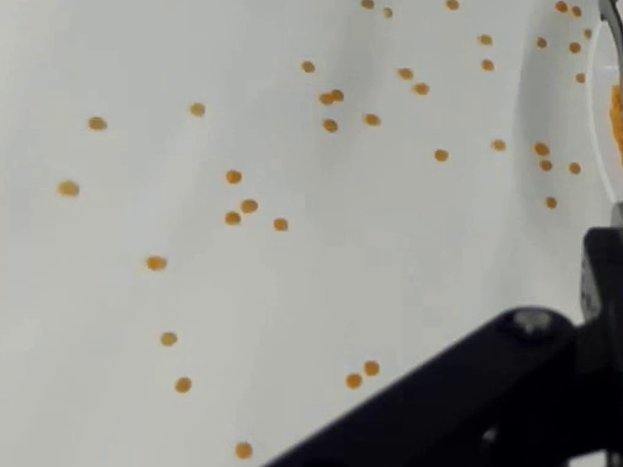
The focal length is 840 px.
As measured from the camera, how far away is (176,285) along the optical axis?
262 mm

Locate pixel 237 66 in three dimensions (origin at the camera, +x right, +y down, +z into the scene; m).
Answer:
(-0.023, -0.055, 0.284)

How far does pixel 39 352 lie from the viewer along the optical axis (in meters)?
0.253

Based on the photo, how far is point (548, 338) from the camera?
115mm

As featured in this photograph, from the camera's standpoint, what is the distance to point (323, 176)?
27.6 cm

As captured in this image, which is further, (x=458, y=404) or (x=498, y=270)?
(x=498, y=270)

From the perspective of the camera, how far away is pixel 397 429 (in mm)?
100

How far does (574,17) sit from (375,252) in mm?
124

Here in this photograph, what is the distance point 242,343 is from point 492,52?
13.4 centimetres

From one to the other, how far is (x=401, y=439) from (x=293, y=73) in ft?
0.667

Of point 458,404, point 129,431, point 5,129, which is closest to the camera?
point 458,404

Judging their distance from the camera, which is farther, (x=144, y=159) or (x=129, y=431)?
(x=144, y=159)

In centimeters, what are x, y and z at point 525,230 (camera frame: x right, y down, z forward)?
(7.2, -0.1, 27.8)

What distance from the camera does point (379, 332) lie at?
0.866 feet

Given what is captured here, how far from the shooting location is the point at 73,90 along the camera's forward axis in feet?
0.904

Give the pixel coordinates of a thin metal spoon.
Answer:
(622,42)

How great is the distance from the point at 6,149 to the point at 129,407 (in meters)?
0.084

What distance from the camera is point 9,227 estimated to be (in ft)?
0.860
